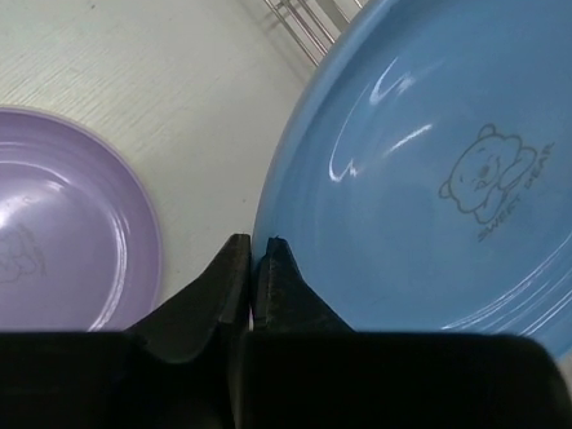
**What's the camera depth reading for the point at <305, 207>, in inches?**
It's 6.0 inches away.

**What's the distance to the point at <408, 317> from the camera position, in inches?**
The camera is 8.1 inches from the point at <408, 317>.

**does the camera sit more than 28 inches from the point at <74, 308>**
No

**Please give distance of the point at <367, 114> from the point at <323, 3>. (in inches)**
Around 10.2 inches, point to point.

